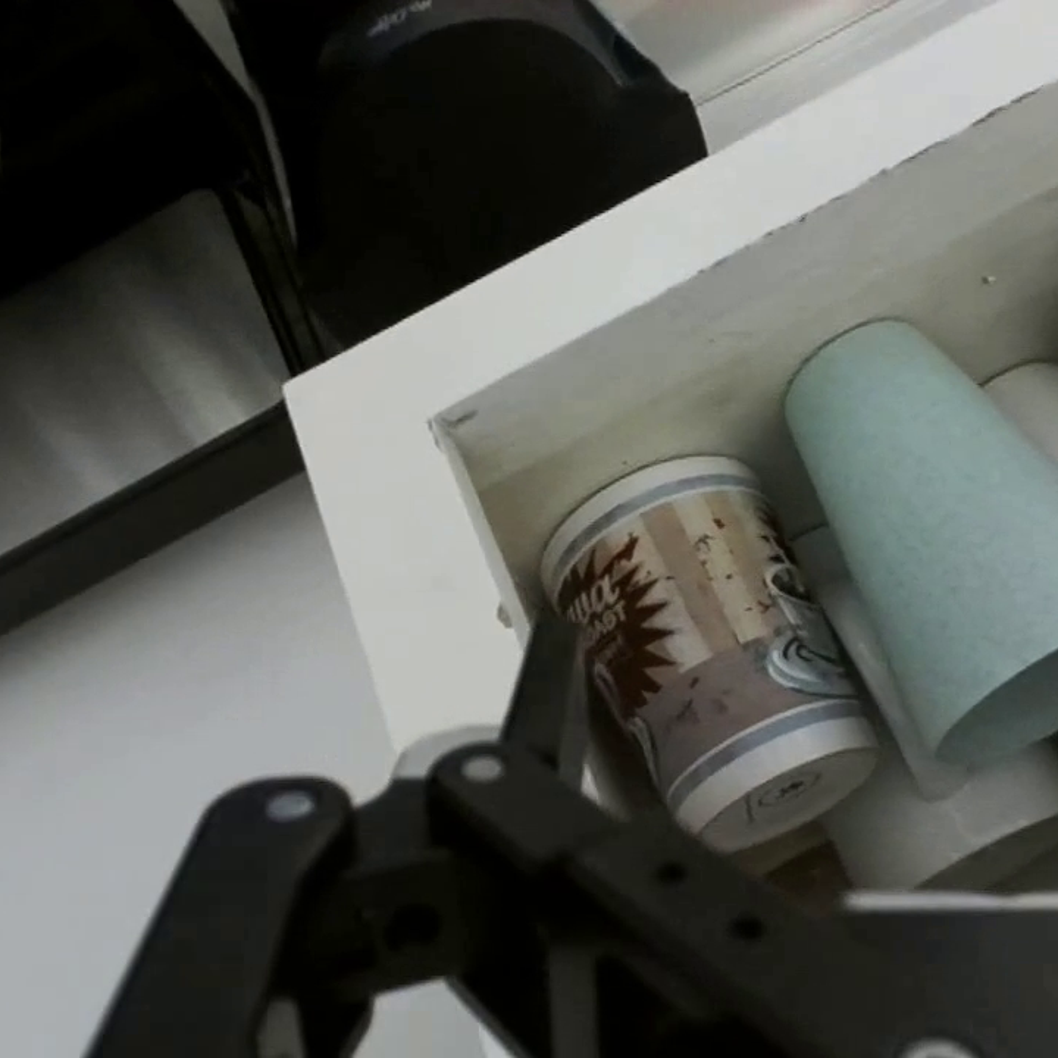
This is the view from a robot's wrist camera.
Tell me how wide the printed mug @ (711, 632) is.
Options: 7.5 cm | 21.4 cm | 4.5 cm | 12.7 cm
7.5 cm
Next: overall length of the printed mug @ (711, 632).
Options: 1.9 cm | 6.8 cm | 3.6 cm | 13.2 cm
13.2 cm
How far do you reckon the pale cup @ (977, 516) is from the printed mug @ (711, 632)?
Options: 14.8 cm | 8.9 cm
8.9 cm
